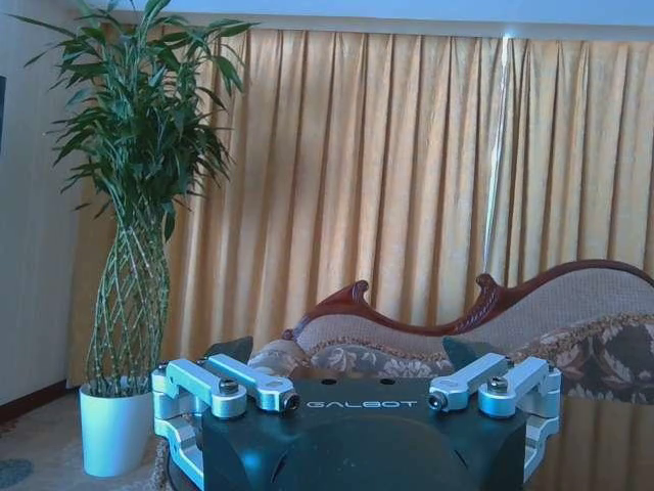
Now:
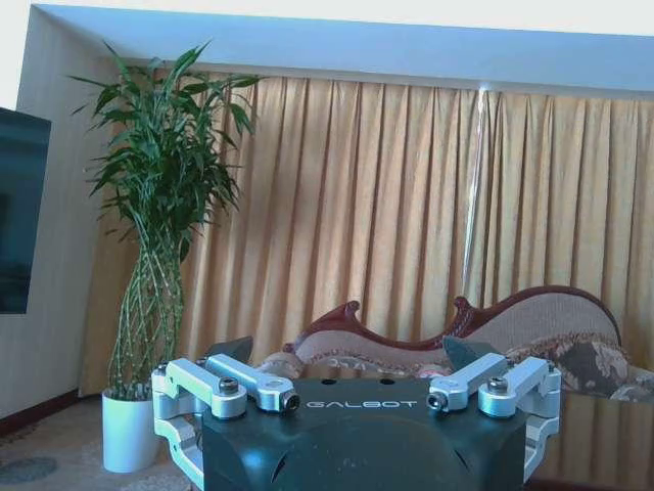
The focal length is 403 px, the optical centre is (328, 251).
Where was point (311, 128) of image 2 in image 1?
[311, 87]
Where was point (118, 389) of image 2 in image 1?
[97, 383]
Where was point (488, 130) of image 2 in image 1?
[513, 84]
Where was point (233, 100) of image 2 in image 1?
[223, 54]
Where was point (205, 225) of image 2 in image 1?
[195, 199]
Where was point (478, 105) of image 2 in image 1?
[502, 56]
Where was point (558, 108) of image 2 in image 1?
[595, 57]
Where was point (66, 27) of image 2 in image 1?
out of view
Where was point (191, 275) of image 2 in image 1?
[182, 255]
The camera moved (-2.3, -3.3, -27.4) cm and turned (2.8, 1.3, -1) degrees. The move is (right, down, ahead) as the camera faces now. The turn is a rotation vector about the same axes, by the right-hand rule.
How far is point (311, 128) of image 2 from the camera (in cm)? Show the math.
Match in image 1: (311, 87)
Lens distortion: small
Without the rotation = (311, 87) rotated by (-2.8, -1.3, 1) degrees = (305, 109)
Shift in y = 109 - 128 = -19 px
Pixels from centre = 109 - 251 = -142 px
Depth = (focal length * move down - pixels from centre * move ahead) / shift = (403 * (-3.3) - (-142) * (-27.4)) / (-19) = (-1329.9 - 3890.8) / (-19) = -5220.7 / (-19) = 274.8 cm
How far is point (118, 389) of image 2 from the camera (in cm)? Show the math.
Match in image 1: (97, 383)
Lens distortion: small
Without the rotation = (97, 383) rotated by (-2.8, -1.3, 1) degrees = (78, 403)
Shift in x = 78 - 118 = -40 px
Pixels from centre = 78 - 328 = -250 px
Depth = (focal length * move right - pixels from centre * move ahead) / shift = (403 * (-2.3) - (-250) * (-27.4)) / (-40) = (-926.9 - 6850) / (-40) = -7776.9 / (-40) = 194.4 cm
